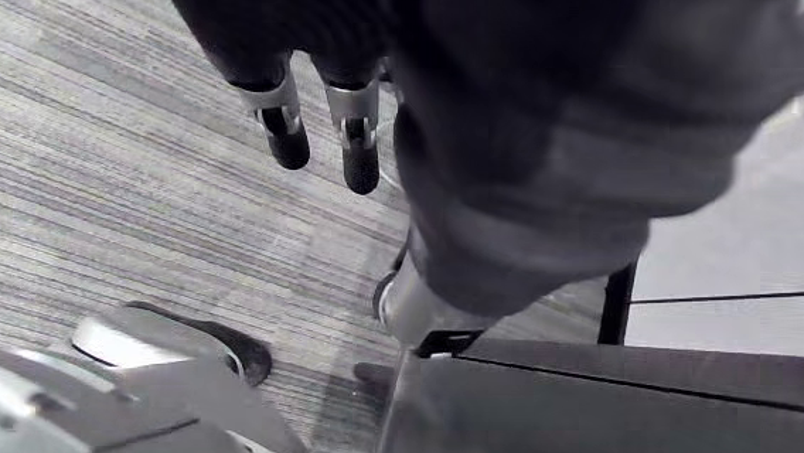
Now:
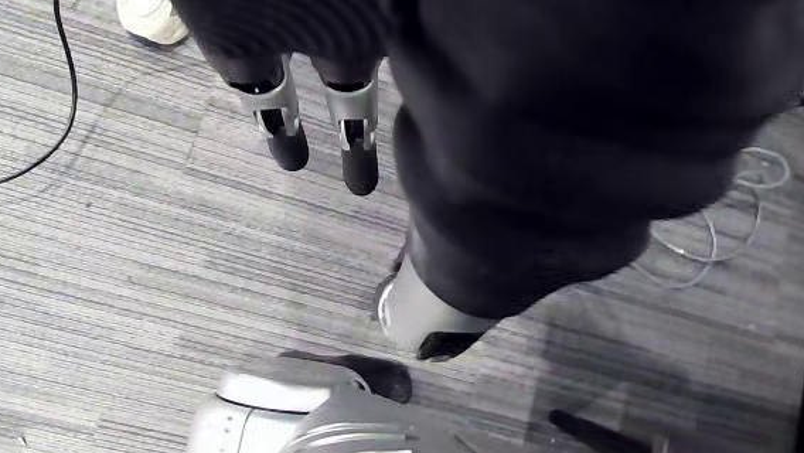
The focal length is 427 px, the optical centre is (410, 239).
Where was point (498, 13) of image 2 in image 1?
on the gripper
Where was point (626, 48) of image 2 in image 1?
on the gripper
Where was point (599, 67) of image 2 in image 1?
on the gripper
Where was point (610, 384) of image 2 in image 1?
hidden
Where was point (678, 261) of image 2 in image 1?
hidden
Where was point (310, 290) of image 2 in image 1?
[79, 213]
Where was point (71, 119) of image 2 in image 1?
out of view
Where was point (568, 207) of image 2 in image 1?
on the gripper
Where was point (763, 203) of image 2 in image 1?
hidden
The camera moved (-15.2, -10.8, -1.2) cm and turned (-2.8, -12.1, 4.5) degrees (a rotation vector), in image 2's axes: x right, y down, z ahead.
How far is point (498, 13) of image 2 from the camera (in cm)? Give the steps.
In image 1: it moves with the camera, so can't triangulate
Depth ~ 5.7 cm
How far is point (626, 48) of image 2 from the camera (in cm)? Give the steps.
In image 1: it moves with the camera, so can't triangulate
Depth ~ 5.6 cm
